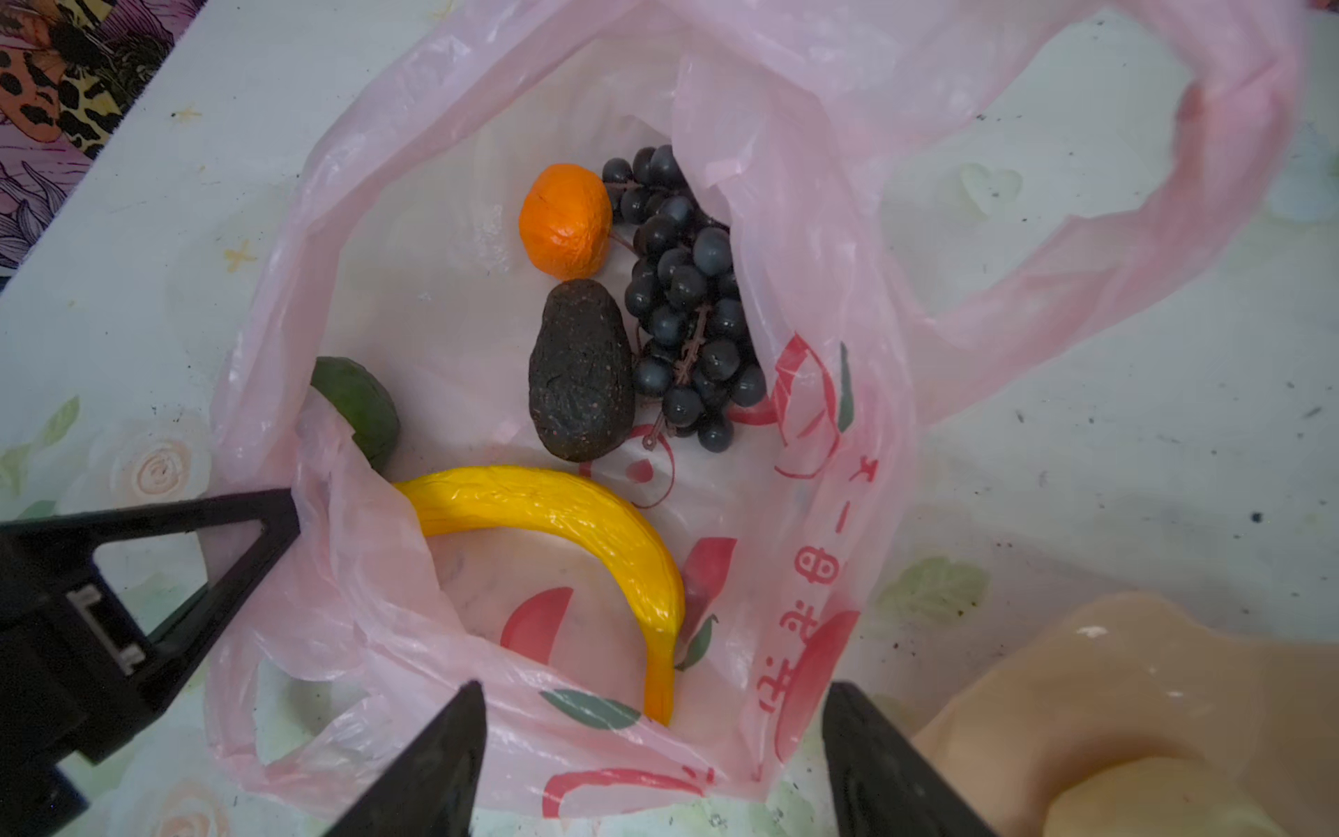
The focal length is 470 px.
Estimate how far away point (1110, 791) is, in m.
0.164
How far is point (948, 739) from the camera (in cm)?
16.1
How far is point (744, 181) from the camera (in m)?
0.181
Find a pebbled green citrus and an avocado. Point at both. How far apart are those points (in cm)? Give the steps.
Pebbled green citrus: at (341, 379), depth ≈ 22.6 cm
Avocado: at (583, 399), depth ≈ 20.7 cm
Offset across the image ≈ 12.0 cm
Depth offset = 22.6 − 20.7 = 1.9 cm
Distance = √(offset across the image² + depth offset²) = √(12.0² + 1.9²) = 12.1 cm
